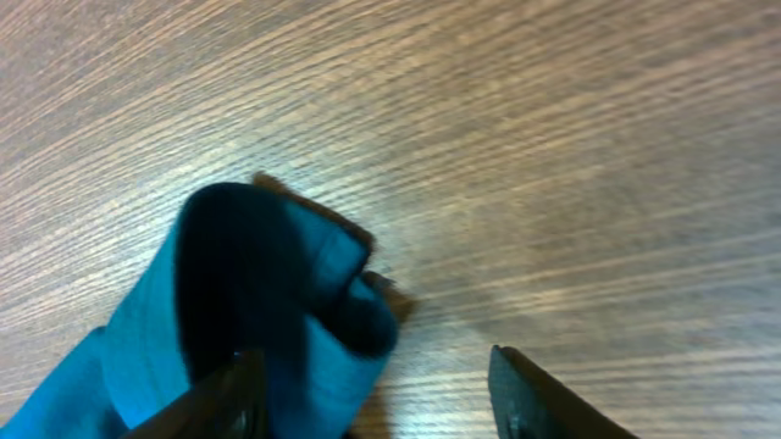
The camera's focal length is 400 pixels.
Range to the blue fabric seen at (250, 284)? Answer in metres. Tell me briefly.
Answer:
Maybe 0.137 meters.
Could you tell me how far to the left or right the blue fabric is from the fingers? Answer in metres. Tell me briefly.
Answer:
Roughly 0.047 meters left.
